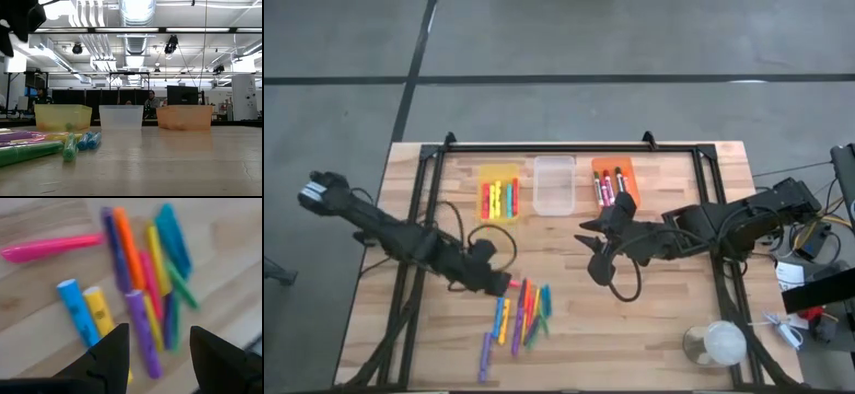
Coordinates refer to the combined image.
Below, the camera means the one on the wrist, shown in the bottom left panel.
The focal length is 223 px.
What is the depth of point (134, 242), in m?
0.232
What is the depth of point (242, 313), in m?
0.356
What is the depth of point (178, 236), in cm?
24.9
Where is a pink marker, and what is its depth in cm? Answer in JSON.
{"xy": [51, 246], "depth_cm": 18.7}
